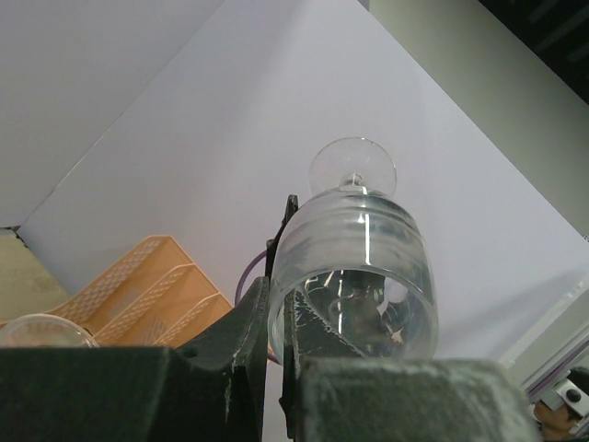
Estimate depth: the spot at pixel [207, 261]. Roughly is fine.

~82 centimeters

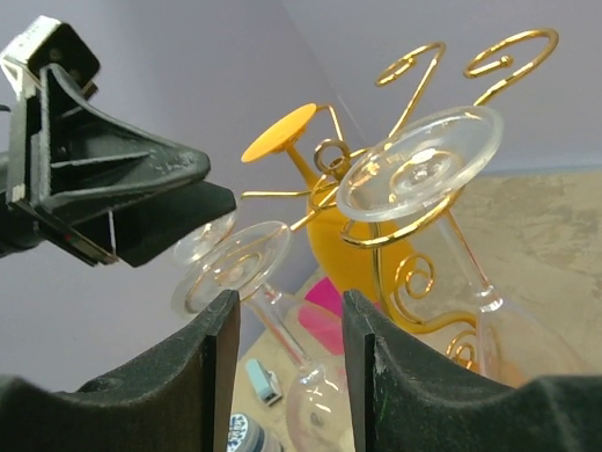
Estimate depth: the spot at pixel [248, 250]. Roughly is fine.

~23 centimeters

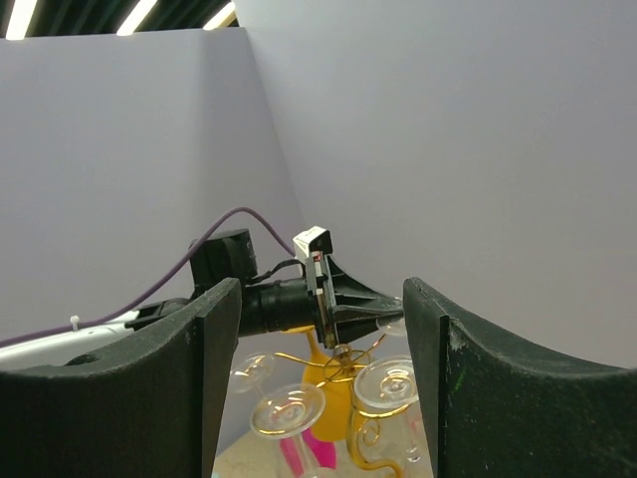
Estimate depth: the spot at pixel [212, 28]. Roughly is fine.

~91 centimeters

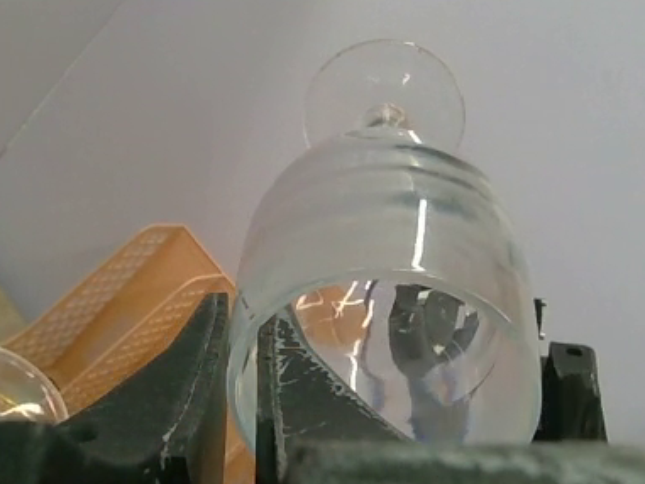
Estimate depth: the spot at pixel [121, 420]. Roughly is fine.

~8 centimeters

